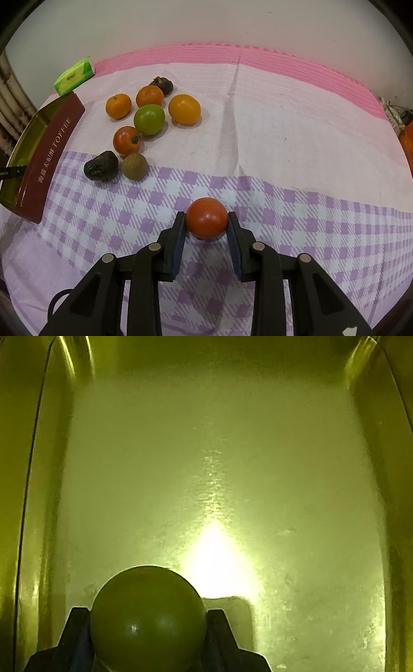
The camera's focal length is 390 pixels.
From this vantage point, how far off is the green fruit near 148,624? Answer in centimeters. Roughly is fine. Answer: 10 centimetres
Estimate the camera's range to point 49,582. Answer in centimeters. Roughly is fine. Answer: 13 centimetres
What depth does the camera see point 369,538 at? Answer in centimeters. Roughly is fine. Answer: 15 centimetres
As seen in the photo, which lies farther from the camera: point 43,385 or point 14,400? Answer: point 43,385
